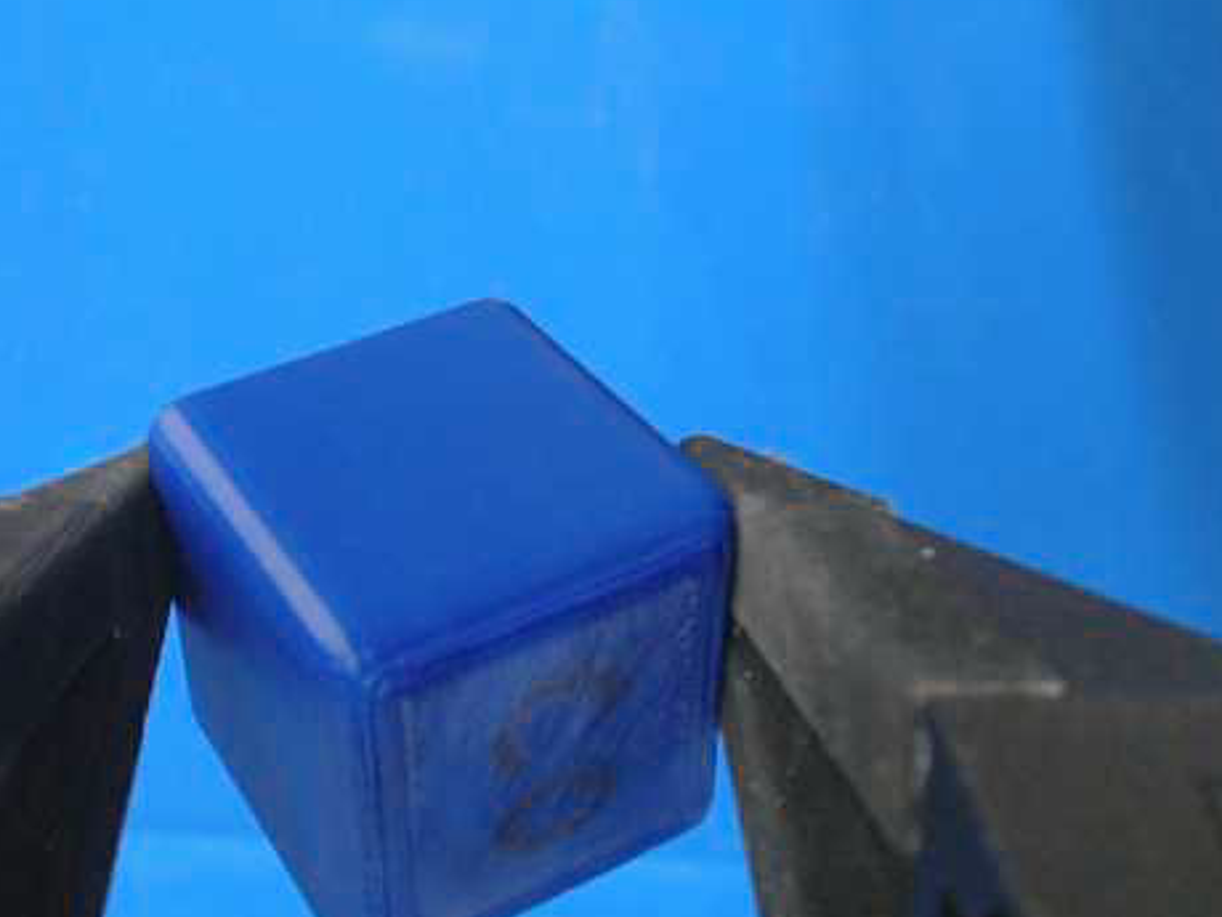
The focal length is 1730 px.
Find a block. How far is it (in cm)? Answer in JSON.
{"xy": [447, 663], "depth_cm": 11.1}
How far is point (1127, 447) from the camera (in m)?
0.475
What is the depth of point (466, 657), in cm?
11.1
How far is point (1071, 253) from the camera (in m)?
0.491
